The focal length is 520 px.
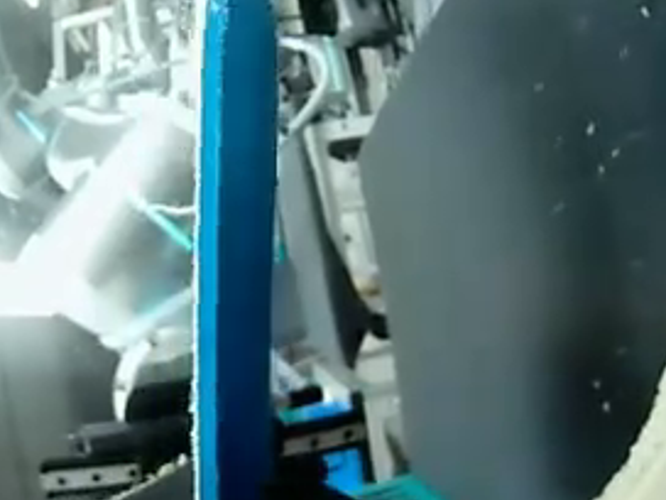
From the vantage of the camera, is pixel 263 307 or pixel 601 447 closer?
pixel 263 307

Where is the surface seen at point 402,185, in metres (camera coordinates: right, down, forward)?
(0.072, -0.066, 0.525)

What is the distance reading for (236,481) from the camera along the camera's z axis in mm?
76

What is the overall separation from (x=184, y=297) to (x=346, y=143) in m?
1.070

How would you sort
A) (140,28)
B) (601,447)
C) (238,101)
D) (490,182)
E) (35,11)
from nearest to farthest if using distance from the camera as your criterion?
(238,101), (601,447), (490,182), (140,28), (35,11)

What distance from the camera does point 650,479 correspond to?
10.7cm

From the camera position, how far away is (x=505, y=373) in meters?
0.347

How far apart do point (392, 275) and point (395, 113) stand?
0.205 m

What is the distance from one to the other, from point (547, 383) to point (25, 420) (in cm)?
424.1

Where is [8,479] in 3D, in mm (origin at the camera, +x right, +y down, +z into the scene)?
(-2375, 1733, 3053)

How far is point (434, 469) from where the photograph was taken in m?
0.532

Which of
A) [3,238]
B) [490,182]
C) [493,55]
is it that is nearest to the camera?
[493,55]

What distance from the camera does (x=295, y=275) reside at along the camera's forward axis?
2.183 meters

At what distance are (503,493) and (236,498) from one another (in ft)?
1.151

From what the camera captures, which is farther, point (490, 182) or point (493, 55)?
point (490, 182)

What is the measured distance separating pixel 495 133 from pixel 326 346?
118.4 cm

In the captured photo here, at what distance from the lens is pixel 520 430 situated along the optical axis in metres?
0.330

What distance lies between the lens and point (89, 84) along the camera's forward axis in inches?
50.75

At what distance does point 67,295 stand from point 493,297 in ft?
0.966

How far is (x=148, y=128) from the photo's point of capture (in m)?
0.339

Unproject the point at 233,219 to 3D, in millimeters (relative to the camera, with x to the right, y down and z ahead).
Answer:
(-14, -4, 74)

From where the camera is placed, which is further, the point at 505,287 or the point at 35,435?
the point at 35,435

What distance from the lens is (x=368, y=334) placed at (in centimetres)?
127.7
